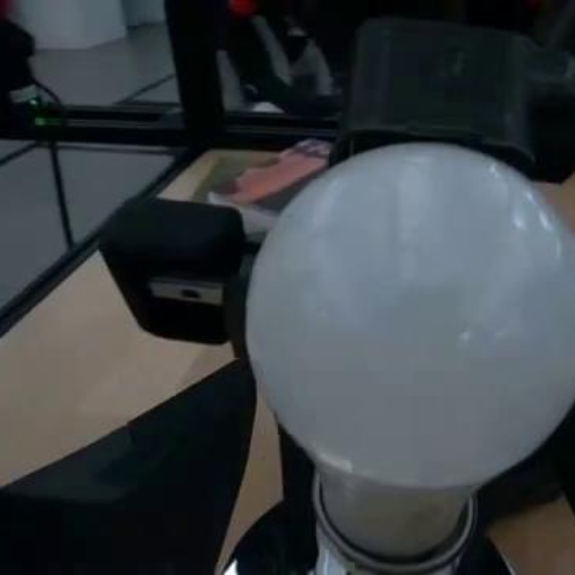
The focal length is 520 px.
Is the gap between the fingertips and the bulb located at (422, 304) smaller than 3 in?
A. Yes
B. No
A.
